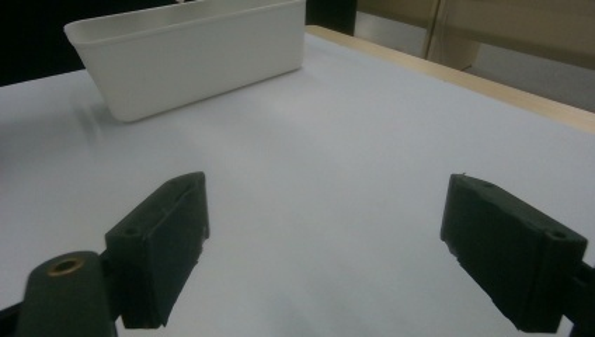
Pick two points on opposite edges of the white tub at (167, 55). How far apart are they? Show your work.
Physical span ≈ 26.0 cm
Edges: (90, 73), (303, 37)
Span in pixels = sqrt((303 - 90)^2 + (73 - 37)^2) = 216 px
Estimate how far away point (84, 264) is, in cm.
6.0
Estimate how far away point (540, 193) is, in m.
0.25
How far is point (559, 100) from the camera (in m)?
1.66
